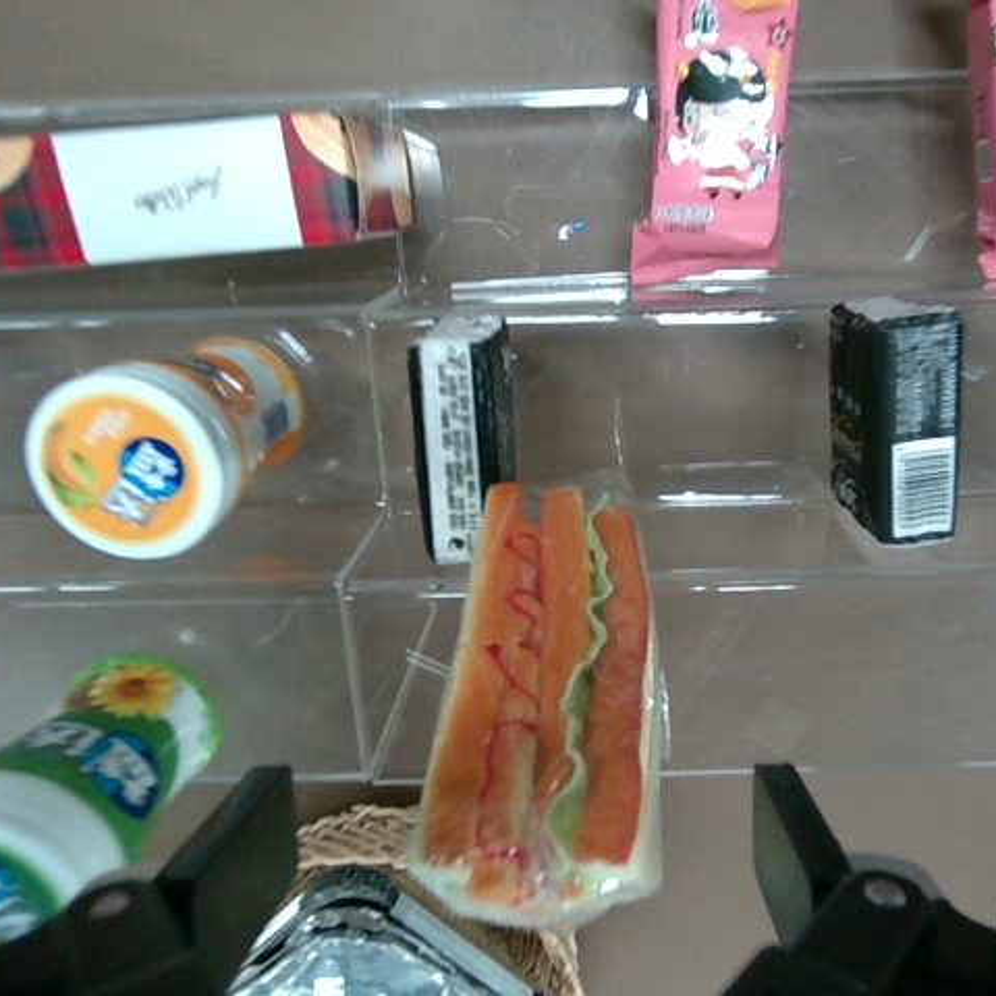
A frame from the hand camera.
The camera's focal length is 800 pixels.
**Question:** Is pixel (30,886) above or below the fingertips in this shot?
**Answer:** below

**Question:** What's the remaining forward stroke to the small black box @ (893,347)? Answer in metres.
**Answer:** around 0.095 metres

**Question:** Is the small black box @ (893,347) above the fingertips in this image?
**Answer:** yes

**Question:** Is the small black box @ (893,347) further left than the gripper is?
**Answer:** no

